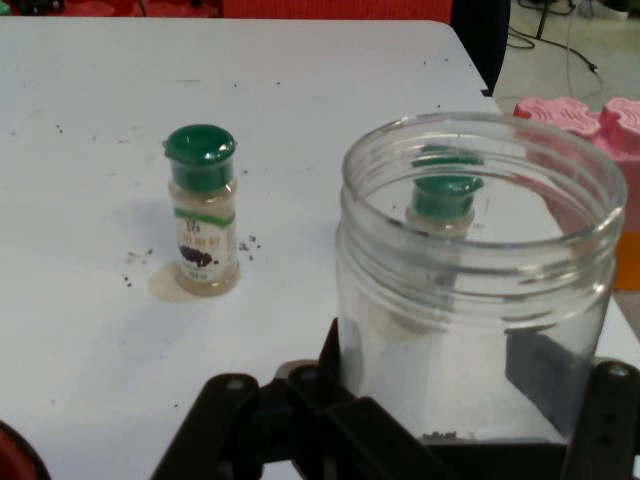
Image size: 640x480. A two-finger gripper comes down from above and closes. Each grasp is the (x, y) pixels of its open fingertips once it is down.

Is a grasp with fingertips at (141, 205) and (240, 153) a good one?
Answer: Yes

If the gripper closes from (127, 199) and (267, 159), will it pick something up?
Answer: Yes

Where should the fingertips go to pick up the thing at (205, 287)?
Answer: [[148, 190], [256, 179]]

